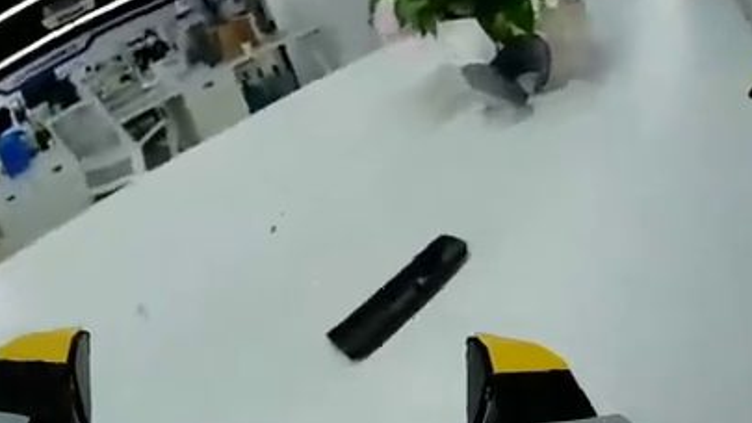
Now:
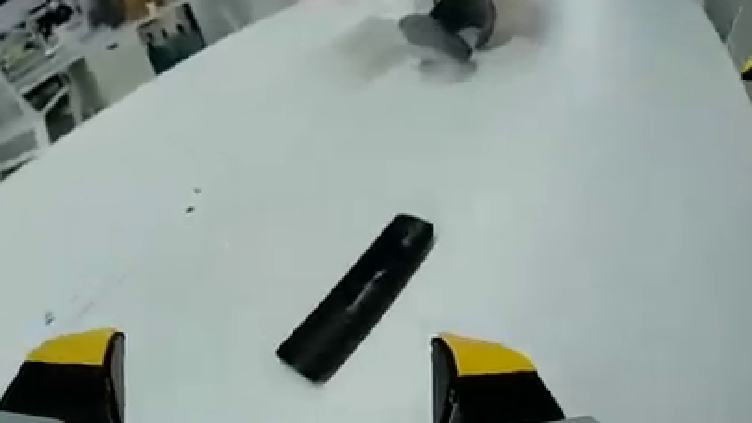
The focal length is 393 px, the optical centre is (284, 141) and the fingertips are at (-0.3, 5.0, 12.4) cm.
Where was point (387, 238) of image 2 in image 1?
[429, 253]
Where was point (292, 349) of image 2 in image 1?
[342, 334]
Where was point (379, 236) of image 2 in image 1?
[422, 251]
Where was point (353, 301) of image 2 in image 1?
[397, 300]
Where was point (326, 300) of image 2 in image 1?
[373, 298]
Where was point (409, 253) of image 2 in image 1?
[446, 266]
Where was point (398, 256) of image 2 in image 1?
[437, 268]
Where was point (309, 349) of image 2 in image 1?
[356, 334]
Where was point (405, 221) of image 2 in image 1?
[446, 241]
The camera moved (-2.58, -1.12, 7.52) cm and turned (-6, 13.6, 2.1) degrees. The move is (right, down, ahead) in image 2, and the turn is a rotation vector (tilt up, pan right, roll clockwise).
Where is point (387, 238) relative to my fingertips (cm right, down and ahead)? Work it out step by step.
Match in image 1: (429, 253)
Lens distortion: too large to triangulate
Estimated depth ~ 28.8 cm
Right of the camera ~ 7.9 cm
Down from the camera ~ 7.4 cm
From the fingertips = (right, down, depth) - fingertips = (7.9, 7.4, 28.8) - (-0.3, 5.0, 12.4) = (8.2, 2.4, 16.4) cm
Between the fingers? no
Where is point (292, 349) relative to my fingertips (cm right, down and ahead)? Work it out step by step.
Match in image 1: (342, 334)
Lens distortion: large, but it has little effect on this depth
With the camera's turn undone = (342, 334) rotated by (6, -13.6, -2.1) degrees = (254, 283)
Parallax in y = 283 - 349 = -66 px
Pixels from centre = 283 - 141 = 142 px
Depth = (focal length * move down - pixels from centre * move ahead) / parallax = (393 * (-1.12) - 142 * 7.52) / (-66) = (-440.16 - 1067.84) / (-66) = -1508 / (-66) = 22.8 cm
Right of the camera ~ 0.5 cm
Down from the camera ~ 13.4 cm
From the fingertips = (right, down, depth) - fingertips = (0.5, 13.4, 22.8) - (-0.3, 5.0, 12.4) = (0.8, 8.4, 10.4) cm
Between the fingers? no
